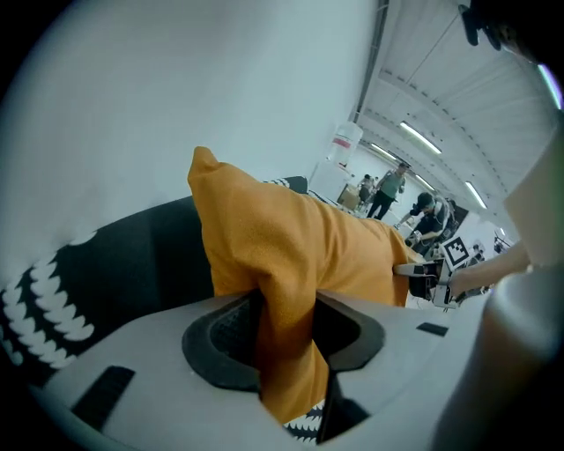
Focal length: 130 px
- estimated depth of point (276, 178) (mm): 587
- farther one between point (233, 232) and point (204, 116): point (204, 116)
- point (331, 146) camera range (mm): 1260
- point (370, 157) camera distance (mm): 4069
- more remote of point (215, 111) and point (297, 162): point (297, 162)
